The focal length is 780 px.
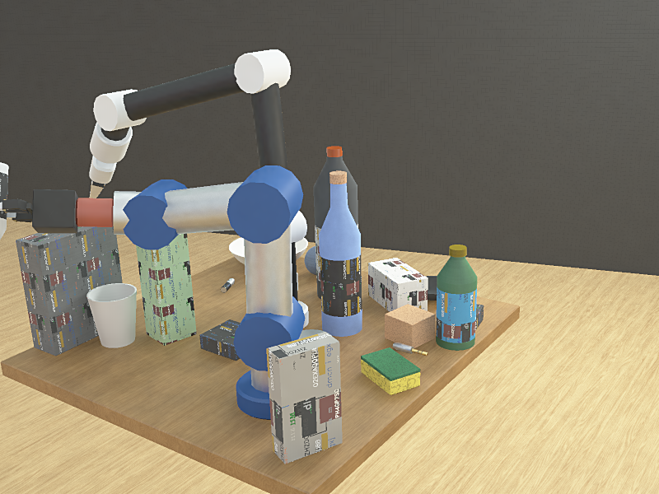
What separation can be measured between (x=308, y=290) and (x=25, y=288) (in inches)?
22.20

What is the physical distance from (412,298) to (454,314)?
6.56 inches

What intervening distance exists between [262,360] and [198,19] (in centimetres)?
341.9

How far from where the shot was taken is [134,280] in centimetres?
394.9

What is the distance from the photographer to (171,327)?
1428 mm

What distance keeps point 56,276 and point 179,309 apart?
0.729 ft

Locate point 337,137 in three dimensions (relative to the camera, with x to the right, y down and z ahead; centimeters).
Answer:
(4.2, -58.2, 415.7)

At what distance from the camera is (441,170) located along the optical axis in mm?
4012

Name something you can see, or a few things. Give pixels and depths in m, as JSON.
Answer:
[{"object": "box", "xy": [396, 285], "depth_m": 1.489}, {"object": "cup", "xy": [114, 314], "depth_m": 1.394}]

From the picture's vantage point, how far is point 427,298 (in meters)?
1.523

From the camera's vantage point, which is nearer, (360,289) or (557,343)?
(360,289)

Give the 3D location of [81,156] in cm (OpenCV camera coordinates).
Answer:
(-152.0, -55.4, 479.0)

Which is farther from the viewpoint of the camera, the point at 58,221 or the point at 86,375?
the point at 86,375

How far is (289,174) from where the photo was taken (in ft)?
3.731

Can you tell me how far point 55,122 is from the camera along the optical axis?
477.5 cm

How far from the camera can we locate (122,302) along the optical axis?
139.1 cm

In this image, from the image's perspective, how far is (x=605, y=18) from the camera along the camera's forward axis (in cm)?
351.4

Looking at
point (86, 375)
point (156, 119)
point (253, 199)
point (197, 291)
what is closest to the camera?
point (253, 199)
